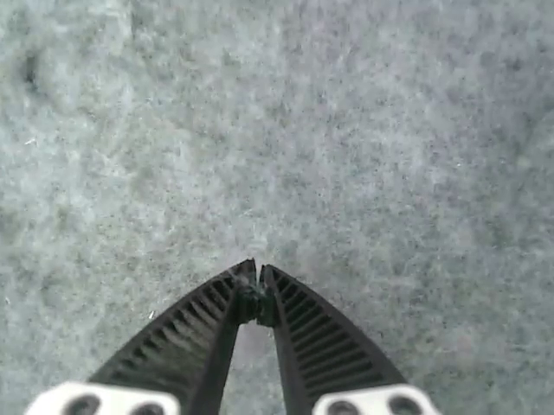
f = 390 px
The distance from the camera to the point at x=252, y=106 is 0.170 metres.
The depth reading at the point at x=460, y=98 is 0.160 metres.
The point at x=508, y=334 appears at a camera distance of 0.156 metres.
